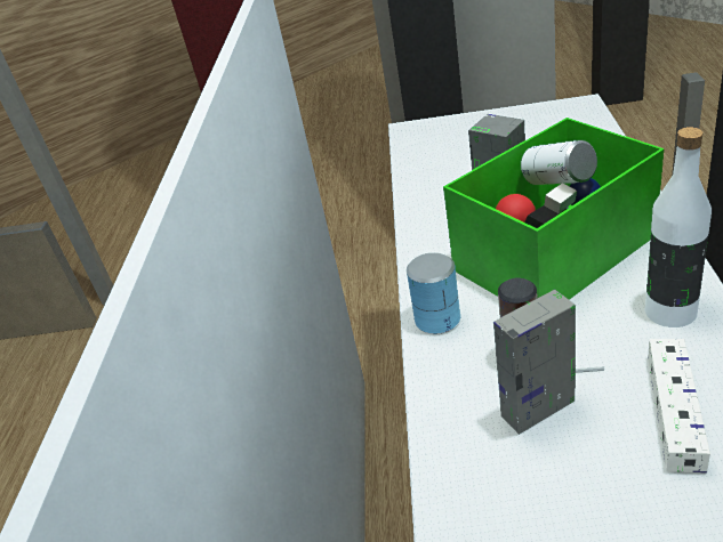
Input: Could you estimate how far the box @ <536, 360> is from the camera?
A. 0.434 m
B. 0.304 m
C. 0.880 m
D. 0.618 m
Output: C.
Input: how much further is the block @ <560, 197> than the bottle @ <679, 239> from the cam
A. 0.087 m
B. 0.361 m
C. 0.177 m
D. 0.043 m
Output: C.
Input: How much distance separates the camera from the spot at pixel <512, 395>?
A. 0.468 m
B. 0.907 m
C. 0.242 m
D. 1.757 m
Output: B.
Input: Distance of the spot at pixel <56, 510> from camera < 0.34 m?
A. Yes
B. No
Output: B.
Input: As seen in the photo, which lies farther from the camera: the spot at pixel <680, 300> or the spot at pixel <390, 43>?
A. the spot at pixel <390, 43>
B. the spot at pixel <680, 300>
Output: A.
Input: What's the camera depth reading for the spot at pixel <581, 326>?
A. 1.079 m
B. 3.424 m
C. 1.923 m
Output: A.
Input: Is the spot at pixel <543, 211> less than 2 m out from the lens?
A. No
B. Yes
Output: B.
